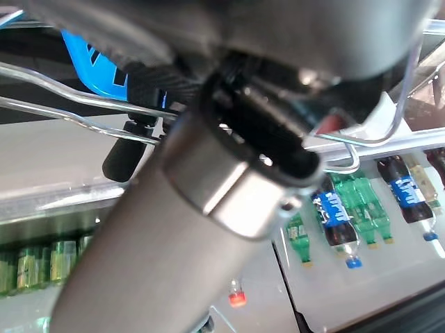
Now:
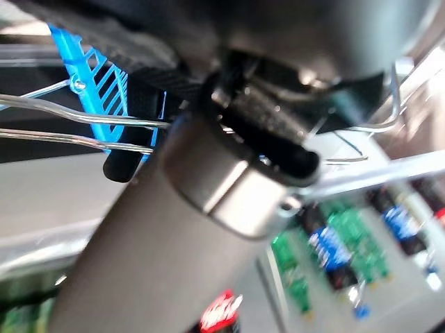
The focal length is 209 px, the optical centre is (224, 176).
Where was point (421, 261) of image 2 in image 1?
[425, 229]
